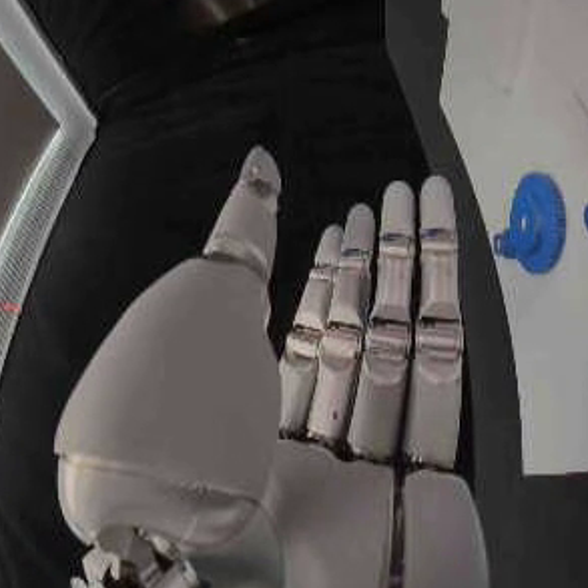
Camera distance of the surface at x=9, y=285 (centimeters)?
92.3 cm

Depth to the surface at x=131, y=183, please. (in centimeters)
107.4 cm

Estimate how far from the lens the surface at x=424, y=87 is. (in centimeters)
39.5 cm

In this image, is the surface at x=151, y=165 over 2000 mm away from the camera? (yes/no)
No

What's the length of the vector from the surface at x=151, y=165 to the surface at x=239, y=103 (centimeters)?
46.6 cm

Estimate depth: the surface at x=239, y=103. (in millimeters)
1077 mm

